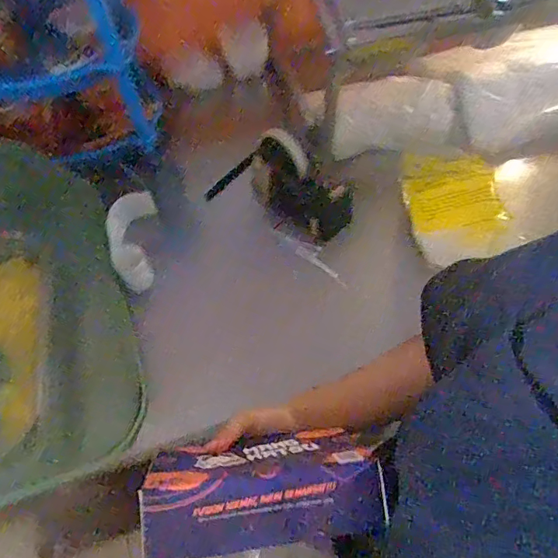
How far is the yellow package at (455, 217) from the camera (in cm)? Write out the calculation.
Edges: (444, 155), (444, 266)
Real size ≈ 16.2 cm
Size in pixels = 266 − 155 = 111 px
Focal length ≈ 460 px
Depth = focal length × real size / size in pixels = 460 × 16.2 / 111 = 67.1 cm
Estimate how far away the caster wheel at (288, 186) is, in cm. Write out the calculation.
Edges: (241, 160), (330, 240)
Real size ≈ 17.1 cm
Size in pixels = √((330 − 241)² + (240 − 160)²) = 120 px
Depth = focal length × real size / size in pixels = 460 × 17.1 / 120 = 65.6 cm
